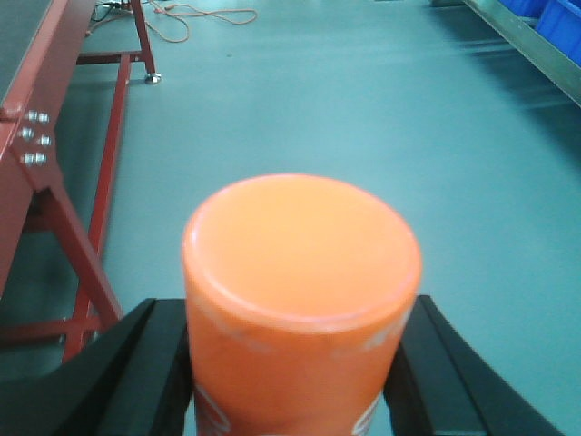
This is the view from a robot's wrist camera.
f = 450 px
How far is the surface at column 299, row 297 from me, looking through this camera? A rough figure will do. Say it as you would aloud.
Answer: eight centimetres
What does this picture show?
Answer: A smooth, rounded orange object is held between dark gripper fingers above a grey-green floor, with a red metal frame on the left and part of a blue container at the top right.
Depth to the orange cylinder near column 304, row 263, please. A rough figure will do. Say it as you would aloud.
Answer: nine centimetres
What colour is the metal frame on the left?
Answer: The metal frame is dark red.
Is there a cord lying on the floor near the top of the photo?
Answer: Yes, near the top left.
